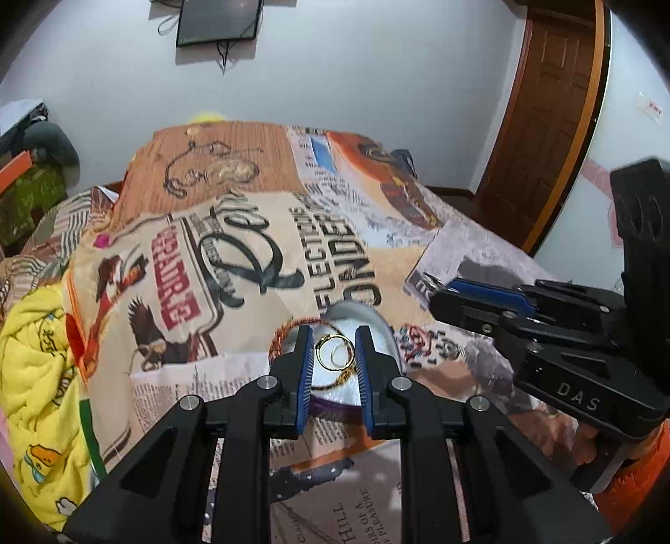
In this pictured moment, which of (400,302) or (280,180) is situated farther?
(280,180)

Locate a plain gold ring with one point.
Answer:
(333, 352)

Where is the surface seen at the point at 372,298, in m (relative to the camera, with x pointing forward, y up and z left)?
(0.265, -0.031, -0.037)

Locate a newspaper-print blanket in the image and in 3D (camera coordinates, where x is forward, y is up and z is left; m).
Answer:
(252, 251), at (0.263, 0.019, 0.089)

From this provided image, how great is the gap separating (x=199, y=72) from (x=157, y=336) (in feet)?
4.442

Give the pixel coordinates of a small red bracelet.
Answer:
(416, 338)

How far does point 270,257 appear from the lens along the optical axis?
10.43 inches

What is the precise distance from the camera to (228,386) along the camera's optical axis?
167 millimetres

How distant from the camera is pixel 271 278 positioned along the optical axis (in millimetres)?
254

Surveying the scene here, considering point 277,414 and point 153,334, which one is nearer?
point 277,414

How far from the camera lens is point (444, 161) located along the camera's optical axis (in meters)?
1.773

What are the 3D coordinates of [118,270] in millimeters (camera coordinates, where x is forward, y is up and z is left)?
(243, -2, 280)

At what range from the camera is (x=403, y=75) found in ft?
3.971

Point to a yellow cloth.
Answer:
(38, 376)

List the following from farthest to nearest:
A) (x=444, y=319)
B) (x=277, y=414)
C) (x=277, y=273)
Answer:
(x=277, y=273) > (x=444, y=319) > (x=277, y=414)

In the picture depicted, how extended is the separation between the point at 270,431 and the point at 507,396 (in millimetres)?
258

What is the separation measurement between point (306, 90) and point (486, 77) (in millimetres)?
1409

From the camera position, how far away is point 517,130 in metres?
1.412

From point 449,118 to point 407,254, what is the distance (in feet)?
5.778

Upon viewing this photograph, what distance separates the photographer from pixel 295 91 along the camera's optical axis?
113.2 centimetres

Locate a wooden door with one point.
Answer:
[544,125]

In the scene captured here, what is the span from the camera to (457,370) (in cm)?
22.6

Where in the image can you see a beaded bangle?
[281,334]
